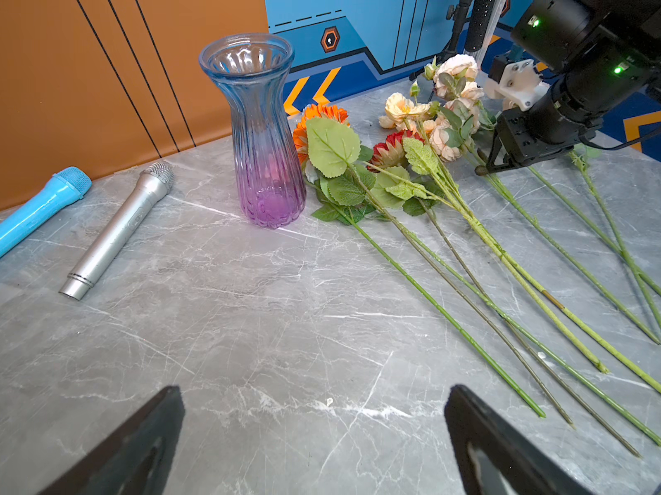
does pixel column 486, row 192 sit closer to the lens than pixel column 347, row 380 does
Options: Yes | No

No

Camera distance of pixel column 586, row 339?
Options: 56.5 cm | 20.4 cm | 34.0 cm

34.0 cm

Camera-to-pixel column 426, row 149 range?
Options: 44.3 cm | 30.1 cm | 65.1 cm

44.3 cm

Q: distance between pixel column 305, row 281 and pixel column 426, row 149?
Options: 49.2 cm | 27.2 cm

27.2 cm

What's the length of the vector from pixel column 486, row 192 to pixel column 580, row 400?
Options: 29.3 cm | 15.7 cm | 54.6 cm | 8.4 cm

29.3 cm

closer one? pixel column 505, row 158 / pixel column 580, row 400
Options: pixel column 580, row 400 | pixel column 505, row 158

pixel column 580, row 400

